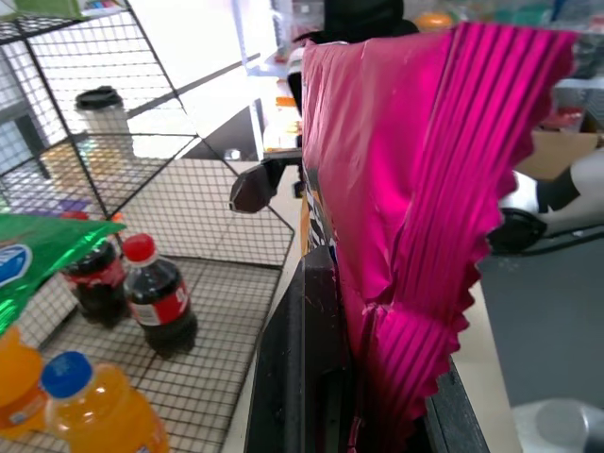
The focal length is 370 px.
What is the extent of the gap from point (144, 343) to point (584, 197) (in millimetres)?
458

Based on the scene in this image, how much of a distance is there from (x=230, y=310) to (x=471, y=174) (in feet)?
1.376

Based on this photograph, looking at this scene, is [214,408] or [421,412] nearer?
[421,412]

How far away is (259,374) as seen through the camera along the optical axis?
0.216 feet

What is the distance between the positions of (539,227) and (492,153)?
1.199ft

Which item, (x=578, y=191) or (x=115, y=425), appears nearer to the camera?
(x=115, y=425)

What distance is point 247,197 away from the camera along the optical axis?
0.842 feet

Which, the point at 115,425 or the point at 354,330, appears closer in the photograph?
the point at 354,330

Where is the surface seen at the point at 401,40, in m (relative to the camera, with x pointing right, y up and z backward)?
(0.017, 0.032, -0.062)

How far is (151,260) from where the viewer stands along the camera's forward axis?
0.336 m

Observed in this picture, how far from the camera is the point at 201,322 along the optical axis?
1.390 feet

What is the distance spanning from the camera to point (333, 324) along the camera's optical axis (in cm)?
6.5

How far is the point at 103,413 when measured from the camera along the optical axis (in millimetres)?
235

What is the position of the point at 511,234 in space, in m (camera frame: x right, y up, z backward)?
(0.207, -0.006, -0.364)

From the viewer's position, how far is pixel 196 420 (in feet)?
1.104

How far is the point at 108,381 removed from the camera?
243mm

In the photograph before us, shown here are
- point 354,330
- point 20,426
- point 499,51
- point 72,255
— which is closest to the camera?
point 499,51

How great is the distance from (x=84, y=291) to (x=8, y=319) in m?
0.215

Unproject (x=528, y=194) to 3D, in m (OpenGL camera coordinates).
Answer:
(0.219, 0.033, -0.357)

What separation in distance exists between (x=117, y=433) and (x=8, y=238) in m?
0.142

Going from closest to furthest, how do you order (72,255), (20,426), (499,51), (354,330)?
(499,51) → (354,330) → (72,255) → (20,426)

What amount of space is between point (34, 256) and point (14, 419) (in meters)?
0.184

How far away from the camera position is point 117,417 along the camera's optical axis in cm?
24.2
